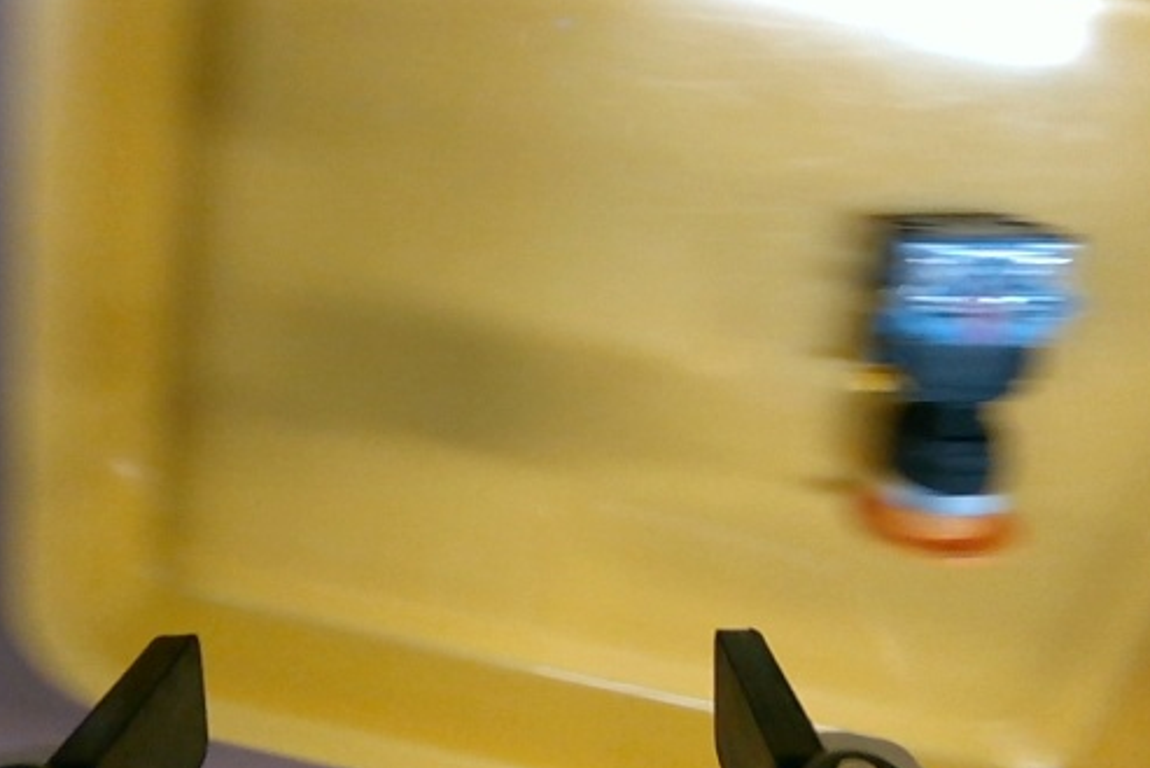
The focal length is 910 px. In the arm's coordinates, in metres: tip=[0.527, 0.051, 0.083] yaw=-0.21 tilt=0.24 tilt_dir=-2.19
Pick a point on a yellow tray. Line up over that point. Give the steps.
Yellow tray: at (470, 106)
Going straight down, the gripper lands at: (505, 442)
Offset right in the image ≈ -0.007 m
Offset up in the image ≈ 0.089 m
Image right, in the arm's axes = (cos(yaw), sin(yaw)) = (cos(-0.21), sin(-0.21)) = (0.978, -0.208)
Image up, in the arm's axes = (-sin(yaw), cos(yaw)) = (0.208, 0.978)
Move = offset right · image right + offset up · image up = -0.007 · (0.978, -0.208) + 0.089 · (0.208, 0.978) = (0.012, 0.088) m
Goal = tip + move = (0.527, 0.051) + (0.012, 0.088) = (0.539, 0.139) m
Distance to move = √(0.012² + 0.088²) = 0.089 m
Lined up to begin with (within 0.02 m)? 0.089 ≥ 0.02, so no
